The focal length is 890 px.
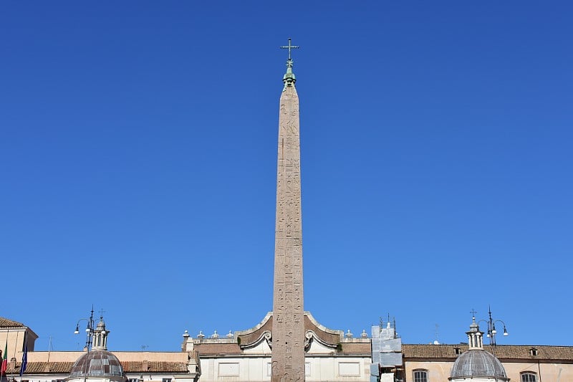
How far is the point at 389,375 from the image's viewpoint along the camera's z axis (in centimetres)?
5019

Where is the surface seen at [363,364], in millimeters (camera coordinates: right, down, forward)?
(4317, 9718, 49781)

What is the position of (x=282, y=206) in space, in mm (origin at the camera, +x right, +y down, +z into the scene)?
(-98, 375, 22109)

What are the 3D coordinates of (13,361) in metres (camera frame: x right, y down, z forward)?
(-15.25, 9.54, 49.69)

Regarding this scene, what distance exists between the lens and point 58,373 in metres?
49.2

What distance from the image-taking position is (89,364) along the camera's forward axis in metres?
46.8

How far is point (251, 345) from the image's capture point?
5022cm

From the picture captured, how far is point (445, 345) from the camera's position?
2077 inches

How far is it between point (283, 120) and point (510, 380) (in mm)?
32529

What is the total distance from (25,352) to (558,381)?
29798mm

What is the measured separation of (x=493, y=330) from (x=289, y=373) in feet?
63.9

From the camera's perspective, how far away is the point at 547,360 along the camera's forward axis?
2032 inches

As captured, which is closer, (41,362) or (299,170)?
(299,170)

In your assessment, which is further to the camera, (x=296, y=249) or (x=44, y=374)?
(x=44, y=374)

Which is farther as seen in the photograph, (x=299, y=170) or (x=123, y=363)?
(x=123, y=363)

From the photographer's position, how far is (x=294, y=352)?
20922 mm

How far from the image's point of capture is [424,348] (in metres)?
52.3

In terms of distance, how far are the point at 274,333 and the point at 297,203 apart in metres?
3.30

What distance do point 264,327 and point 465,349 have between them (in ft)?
39.3

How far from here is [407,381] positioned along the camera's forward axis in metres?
51.1

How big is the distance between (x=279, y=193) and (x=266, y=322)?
29.5 metres
